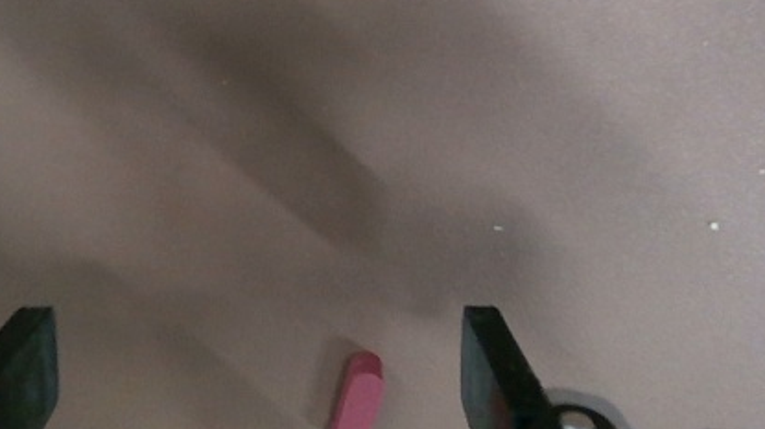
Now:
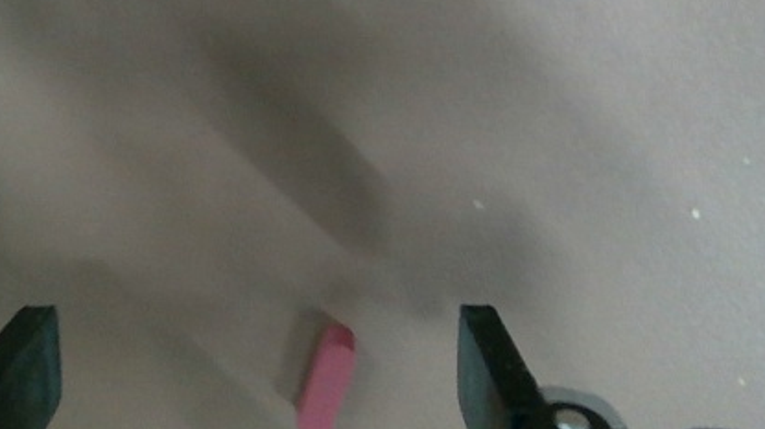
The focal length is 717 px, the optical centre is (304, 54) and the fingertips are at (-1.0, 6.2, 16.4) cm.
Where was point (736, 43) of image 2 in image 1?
[746, 56]
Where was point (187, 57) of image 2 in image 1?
[183, 71]
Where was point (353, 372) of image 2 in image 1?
[382, 398]
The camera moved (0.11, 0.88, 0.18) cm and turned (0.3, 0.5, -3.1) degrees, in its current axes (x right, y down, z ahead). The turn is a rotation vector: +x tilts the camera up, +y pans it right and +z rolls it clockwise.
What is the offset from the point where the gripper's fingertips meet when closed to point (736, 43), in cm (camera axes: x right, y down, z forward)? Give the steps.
In image 1: (746, 56)
Lens distortion: small
Corrected for the turn = (746, 56) rotated by (-0.3, -0.5, 3.1) degrees = (737, 83)
Shift in y = 83 - 43 = 40 px
Pixels from centre = 83 - 54 = 29 px
Depth = (focal length * move down - pixels from centre * move ahead) / shift = (717 * 0.88 - 29 * 0.18) / 40 = (630.96 - 5.22) / 40 = 625.74 / 40 = 15.6 cm
Right of the camera = (x - centre x) * depth / focal length = (736 - 304) * 15.6 / 717 = 9.4 cm
Down from the camera = (y - centre y) * depth / focal length = (43 - 54) * 15.6 / 717 = -0.2 cm
Offset = (right, down, depth) - fingertips = (9.4, -0.2, 15.6) - (-1.0, 6.2, 16.4) = (10.4, -6.4, -0.8) cm
Is that point where the fingertips would close? no
